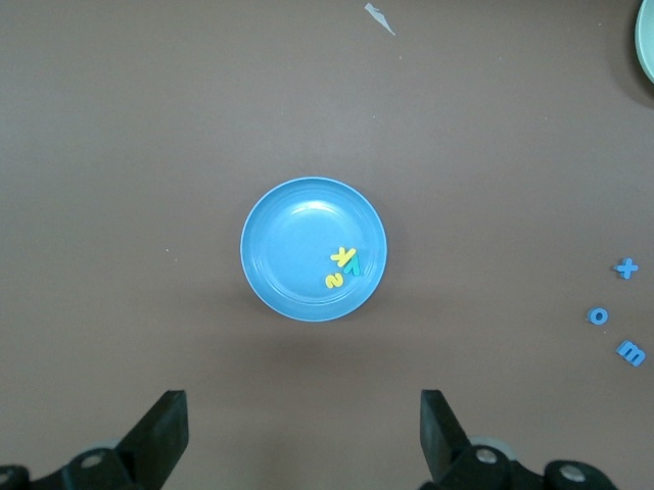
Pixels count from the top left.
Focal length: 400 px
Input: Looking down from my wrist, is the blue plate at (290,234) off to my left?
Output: yes
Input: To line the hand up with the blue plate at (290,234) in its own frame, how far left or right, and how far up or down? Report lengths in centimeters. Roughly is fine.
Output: 4 to the left, then 5 up
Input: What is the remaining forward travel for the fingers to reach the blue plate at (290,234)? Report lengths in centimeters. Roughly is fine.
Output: 39
